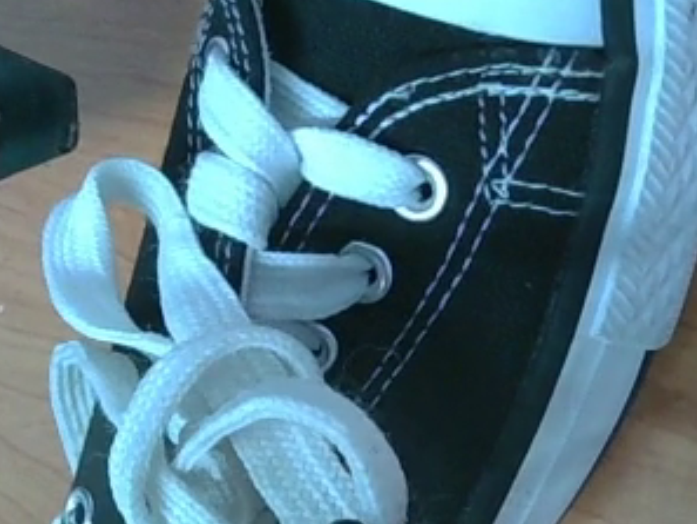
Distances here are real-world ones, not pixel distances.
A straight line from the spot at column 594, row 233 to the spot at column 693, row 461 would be 41 mm long.
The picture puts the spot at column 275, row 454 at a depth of 108 mm.
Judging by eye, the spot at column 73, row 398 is 154 mm from the camera.
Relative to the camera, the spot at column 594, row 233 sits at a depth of 118 mm.
